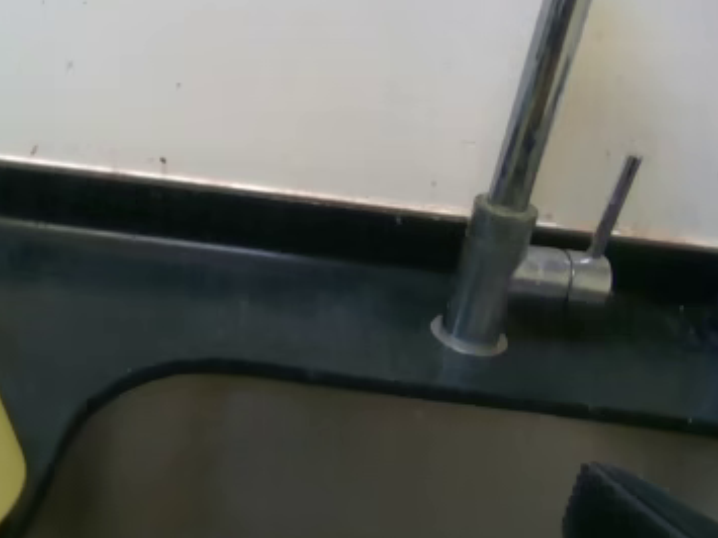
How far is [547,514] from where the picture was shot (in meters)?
0.45

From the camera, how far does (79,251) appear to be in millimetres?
485

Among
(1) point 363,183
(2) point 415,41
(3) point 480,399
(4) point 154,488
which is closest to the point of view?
(4) point 154,488

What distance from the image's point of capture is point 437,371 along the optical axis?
16.98 inches

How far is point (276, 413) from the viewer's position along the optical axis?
41.0cm

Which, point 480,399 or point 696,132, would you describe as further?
point 696,132

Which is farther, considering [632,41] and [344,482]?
[632,41]

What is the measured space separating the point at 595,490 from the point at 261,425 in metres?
0.33

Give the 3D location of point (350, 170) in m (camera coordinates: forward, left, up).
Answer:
(0.533, 0.008, 0.078)

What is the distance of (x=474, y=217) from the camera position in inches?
17.11

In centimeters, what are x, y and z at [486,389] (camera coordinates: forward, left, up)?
(42.4, -7.5, -7.3)

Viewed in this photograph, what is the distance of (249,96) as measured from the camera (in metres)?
0.50

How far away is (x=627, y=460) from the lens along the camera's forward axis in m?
0.44

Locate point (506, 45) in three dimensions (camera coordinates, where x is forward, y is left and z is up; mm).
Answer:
(503, -105, 163)

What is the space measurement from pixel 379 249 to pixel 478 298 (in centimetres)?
11.9

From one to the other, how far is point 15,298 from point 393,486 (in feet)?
0.91

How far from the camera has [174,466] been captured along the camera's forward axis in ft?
1.30

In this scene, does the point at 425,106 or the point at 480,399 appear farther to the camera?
the point at 425,106

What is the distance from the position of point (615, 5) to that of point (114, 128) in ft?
1.26

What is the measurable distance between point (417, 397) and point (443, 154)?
0.21m

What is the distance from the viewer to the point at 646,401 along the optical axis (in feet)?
1.47

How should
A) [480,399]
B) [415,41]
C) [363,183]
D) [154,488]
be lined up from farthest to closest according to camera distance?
[363,183] → [415,41] → [480,399] → [154,488]

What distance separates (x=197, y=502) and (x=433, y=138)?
31.7cm
